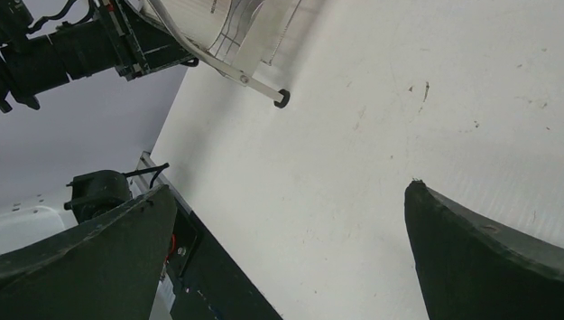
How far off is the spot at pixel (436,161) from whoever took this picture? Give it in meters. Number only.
0.285
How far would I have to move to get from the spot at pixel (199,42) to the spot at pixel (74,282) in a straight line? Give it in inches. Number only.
18.1
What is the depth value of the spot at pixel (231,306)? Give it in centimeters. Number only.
43.2
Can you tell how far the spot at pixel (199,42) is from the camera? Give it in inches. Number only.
19.7
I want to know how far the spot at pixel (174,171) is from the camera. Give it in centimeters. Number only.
68.9
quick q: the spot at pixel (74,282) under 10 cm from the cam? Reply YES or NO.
YES.
